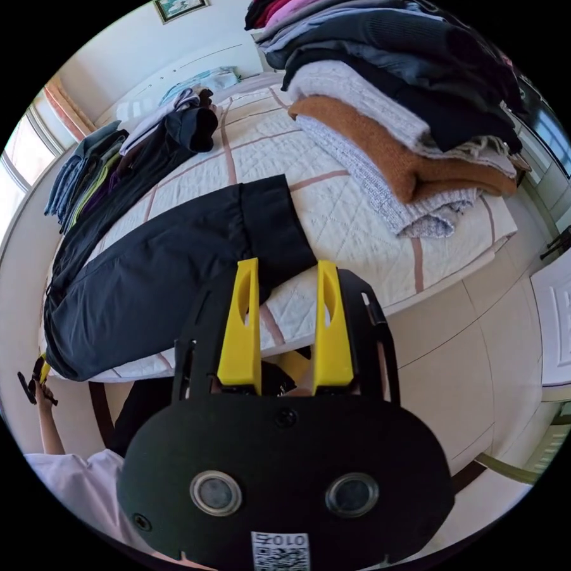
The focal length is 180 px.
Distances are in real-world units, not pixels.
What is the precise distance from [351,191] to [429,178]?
0.092 metres

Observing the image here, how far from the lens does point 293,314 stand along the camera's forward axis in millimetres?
191

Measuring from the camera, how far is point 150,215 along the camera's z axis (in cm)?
25.5

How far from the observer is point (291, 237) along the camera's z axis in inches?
6.94

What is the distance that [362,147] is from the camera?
0.455 ft

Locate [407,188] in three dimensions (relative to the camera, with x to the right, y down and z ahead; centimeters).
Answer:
(10.4, -8.3, 11.6)

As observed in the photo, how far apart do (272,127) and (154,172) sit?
297 mm

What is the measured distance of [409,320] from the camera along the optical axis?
2.220 feet

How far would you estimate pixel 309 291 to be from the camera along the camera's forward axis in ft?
0.588

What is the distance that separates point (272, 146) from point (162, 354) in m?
0.384

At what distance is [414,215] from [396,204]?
22mm

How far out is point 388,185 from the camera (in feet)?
0.467

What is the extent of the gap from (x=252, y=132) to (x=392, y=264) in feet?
1.256

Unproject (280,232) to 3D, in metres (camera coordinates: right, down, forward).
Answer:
(-0.006, -0.055, 0.179)

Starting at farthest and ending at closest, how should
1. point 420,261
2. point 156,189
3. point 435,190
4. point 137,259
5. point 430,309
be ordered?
point 430,309
point 156,189
point 137,259
point 420,261
point 435,190

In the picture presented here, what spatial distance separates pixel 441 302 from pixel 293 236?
0.912 metres

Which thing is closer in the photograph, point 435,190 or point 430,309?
point 435,190

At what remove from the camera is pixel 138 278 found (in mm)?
202

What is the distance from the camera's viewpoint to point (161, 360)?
21.9cm

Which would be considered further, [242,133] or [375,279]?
[242,133]

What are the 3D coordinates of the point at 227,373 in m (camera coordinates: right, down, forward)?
(-0.022, 0.033, 0.061)

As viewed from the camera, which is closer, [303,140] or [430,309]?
[303,140]

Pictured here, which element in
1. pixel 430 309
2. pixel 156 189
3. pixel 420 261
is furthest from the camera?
pixel 430 309
